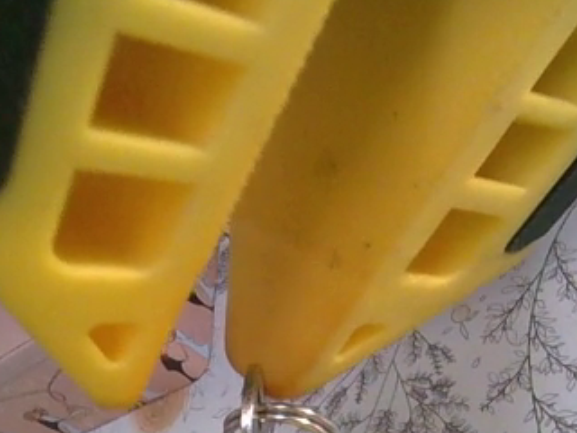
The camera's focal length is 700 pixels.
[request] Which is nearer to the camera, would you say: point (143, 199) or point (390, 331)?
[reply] Point (143, 199).
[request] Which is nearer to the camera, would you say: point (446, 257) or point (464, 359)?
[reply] Point (446, 257).
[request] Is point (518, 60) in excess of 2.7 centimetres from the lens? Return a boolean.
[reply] True
